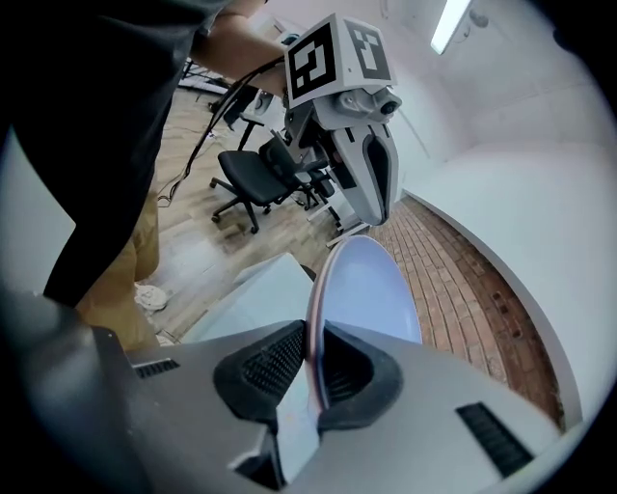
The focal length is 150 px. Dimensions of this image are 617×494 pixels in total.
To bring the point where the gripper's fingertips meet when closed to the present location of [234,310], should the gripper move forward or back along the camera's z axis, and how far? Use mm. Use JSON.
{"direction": "forward", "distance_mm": 177}

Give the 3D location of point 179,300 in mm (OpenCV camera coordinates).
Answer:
(-815, 307, 690)

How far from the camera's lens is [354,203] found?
0.147 metres

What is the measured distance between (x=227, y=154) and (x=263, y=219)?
2.512 feet

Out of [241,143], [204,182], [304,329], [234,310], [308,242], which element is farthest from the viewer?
[308,242]

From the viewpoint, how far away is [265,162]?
1.184m

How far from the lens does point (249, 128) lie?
830 millimetres

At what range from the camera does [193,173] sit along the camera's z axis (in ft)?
3.383

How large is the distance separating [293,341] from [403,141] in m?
3.029

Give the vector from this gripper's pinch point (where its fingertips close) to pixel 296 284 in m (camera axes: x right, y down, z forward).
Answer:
(-0.043, 0.053, 0.348)

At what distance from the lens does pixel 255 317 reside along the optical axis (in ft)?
1.016

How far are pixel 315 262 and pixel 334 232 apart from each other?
3.349ft

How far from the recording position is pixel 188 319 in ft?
2.249

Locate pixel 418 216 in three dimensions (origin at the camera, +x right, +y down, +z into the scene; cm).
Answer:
(116.7, -37.4, 137.3)

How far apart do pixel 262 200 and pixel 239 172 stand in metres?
0.261

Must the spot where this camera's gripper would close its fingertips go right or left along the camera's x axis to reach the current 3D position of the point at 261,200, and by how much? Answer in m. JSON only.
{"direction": "left", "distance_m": 0.332}

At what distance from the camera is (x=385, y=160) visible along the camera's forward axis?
0.453ft

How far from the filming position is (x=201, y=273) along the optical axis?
856 millimetres

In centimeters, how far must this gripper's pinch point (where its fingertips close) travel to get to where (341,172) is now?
13.4

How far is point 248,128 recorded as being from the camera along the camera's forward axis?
82.7cm

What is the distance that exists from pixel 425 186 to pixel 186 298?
264.3 cm

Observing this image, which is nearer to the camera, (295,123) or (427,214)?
(295,123)

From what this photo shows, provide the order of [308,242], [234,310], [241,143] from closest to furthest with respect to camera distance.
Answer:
[234,310] < [241,143] < [308,242]

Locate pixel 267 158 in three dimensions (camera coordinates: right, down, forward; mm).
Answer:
(-409, -842, 1177)

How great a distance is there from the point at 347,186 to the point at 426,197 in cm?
172.4

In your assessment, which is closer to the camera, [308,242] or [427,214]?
[427,214]

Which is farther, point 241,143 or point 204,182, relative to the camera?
point 204,182
